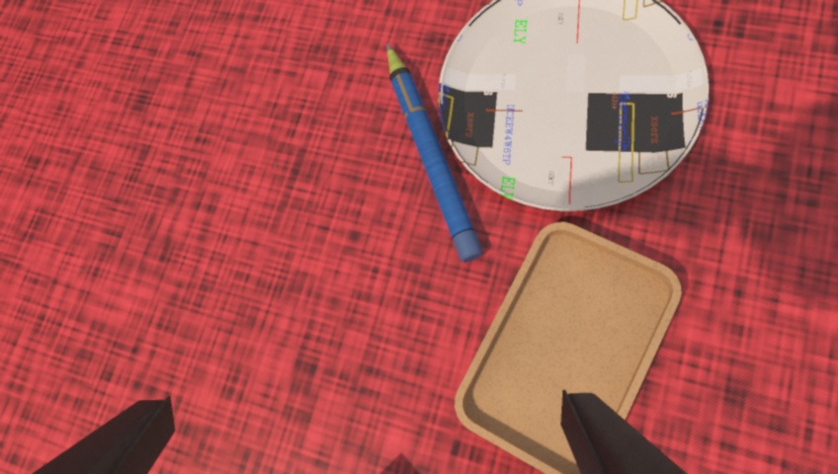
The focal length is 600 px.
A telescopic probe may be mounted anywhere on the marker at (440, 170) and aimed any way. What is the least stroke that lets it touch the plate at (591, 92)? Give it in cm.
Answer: 0.6 cm
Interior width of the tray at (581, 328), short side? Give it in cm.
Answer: 6.4 cm
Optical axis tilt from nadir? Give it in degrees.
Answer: 19°
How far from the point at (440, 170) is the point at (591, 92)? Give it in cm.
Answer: 9.2 cm
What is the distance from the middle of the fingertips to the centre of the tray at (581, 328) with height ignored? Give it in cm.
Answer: 5.9 cm
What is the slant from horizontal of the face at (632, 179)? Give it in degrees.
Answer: 30°
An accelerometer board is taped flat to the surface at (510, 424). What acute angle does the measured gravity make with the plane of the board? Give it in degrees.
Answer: 90°
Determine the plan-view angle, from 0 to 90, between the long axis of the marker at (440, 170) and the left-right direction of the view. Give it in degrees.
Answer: 70°
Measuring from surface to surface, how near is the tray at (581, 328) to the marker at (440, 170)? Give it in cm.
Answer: 2.1 cm
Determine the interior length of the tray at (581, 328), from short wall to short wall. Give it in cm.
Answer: 10.3 cm
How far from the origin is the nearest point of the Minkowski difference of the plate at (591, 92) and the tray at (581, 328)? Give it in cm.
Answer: 0.6 cm
